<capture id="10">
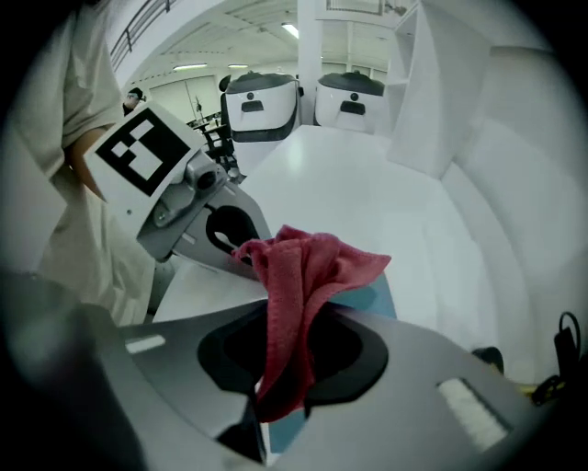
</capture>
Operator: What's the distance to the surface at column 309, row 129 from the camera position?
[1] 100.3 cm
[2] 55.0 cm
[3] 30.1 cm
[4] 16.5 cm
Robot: [2]
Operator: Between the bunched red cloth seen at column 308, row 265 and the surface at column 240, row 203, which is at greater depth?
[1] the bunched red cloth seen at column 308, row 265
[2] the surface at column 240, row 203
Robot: [2]
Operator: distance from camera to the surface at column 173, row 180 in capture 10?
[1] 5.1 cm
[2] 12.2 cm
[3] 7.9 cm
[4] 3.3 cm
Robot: [3]
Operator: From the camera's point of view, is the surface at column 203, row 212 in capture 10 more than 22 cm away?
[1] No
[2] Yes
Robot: [1]
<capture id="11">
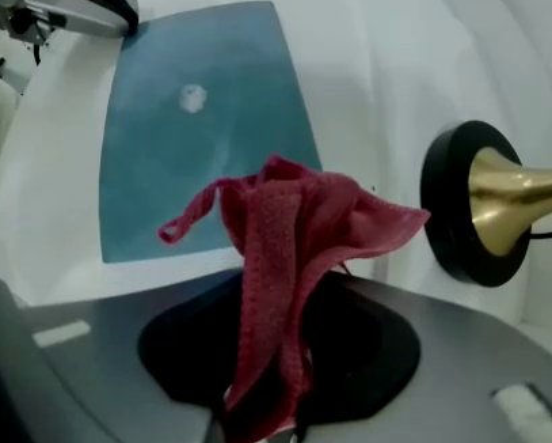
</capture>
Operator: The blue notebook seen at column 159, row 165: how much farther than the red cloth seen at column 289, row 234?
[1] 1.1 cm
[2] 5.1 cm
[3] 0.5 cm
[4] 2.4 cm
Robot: [2]
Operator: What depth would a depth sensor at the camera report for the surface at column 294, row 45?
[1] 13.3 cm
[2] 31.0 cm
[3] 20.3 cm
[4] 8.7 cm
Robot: [1]
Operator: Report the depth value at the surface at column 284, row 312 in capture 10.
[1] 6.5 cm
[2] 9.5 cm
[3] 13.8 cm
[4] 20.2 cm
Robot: [1]
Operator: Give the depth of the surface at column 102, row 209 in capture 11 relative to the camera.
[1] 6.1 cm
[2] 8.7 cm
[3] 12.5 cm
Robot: [3]
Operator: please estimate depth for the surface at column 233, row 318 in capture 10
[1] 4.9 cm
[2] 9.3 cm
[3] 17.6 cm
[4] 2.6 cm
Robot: [1]
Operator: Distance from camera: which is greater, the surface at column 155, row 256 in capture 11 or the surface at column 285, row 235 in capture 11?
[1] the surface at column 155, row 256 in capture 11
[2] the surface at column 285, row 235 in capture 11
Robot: [1]
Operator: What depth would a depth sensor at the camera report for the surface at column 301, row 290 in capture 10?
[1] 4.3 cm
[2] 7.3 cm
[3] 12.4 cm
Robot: [2]
